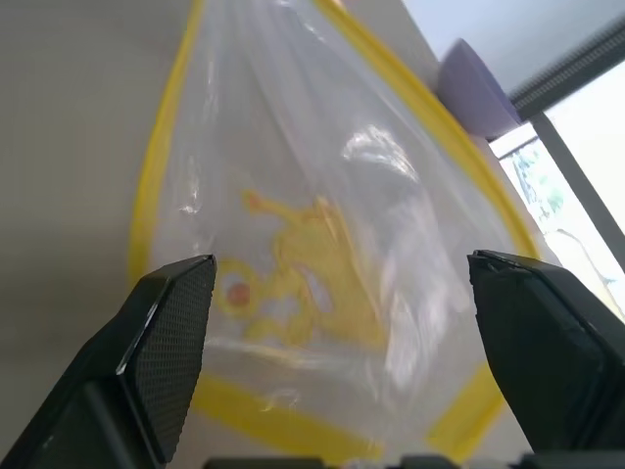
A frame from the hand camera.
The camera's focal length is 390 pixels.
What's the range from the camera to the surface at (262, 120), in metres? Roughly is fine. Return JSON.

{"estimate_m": 0.18}

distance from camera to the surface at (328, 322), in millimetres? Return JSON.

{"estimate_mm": 149}

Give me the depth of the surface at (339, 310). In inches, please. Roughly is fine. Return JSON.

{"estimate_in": 6}

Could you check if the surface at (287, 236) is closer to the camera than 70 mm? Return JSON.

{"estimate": false}

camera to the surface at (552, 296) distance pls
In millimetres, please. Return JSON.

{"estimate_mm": 69}

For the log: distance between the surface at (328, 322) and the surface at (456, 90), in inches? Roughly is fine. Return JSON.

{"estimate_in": 16}

